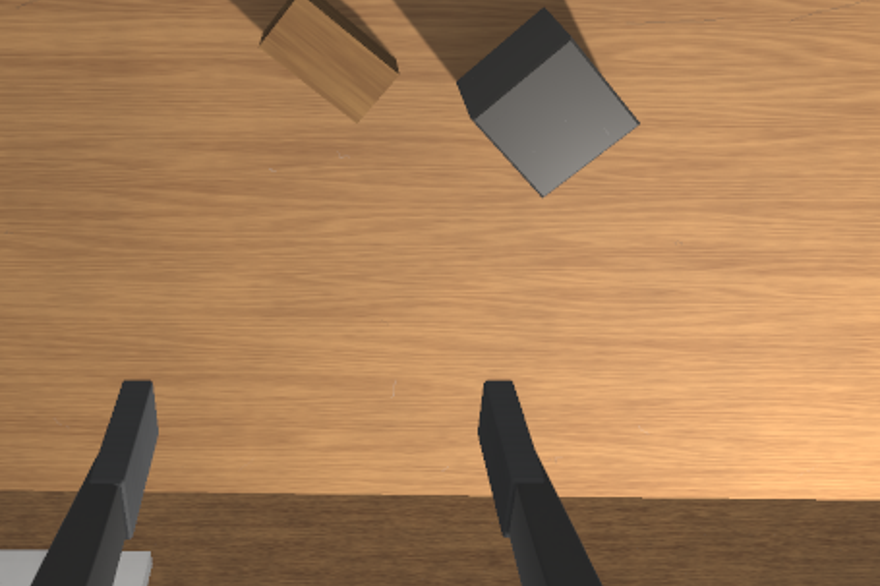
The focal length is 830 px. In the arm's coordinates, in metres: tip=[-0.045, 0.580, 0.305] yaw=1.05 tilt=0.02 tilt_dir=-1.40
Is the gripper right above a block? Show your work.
Block: at (329, 53)
Going straight down, the gripper lands at: (329, 37)
Gap right in the picture ≈ 0.001 m
Gap up in the picture ≈ -0.008 m
Picture right, in the arm's axes = (cos(yaw), sin(yaw)) = (cos(1.05), sin(1.05)) = (0.498, 0.867)
Picture up, in the arm's axes = (-sin(yaw), cos(yaw)) = (-0.867, 0.498)
Move = gap right * picture right + gap up * picture up = 0.001 * (0.498, 0.867) + (-0.008) * (-0.867, 0.498) = (0.007, -0.003) m
Target = tip + move = (-0.045, 0.580) + (0.007, -0.003) = (-0.038, 0.577) m
Distance to move = sqrt(0.007^2 + (-0.003)^2) = 0.008 m
Lined up (within 0.02 m)? 0.008 < 0.02, so yes
